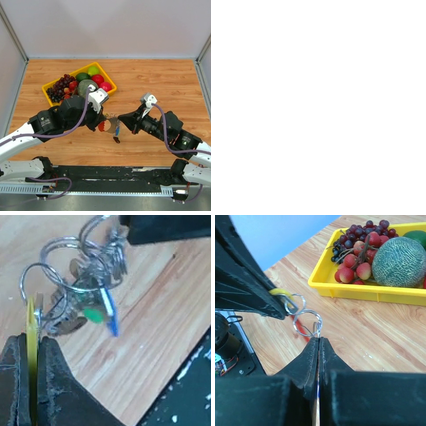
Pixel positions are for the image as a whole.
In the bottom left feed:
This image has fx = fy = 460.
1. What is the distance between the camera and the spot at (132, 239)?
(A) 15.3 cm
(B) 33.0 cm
(A)
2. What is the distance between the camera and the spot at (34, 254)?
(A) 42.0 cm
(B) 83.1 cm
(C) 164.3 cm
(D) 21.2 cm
(A)
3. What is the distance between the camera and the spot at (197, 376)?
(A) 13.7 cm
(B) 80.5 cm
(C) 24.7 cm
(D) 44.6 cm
(D)
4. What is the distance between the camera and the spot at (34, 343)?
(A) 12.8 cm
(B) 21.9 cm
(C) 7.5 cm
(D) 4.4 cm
(A)
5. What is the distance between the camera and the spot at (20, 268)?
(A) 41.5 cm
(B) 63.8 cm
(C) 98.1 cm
(A)
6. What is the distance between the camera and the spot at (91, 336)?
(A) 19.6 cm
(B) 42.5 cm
(B)
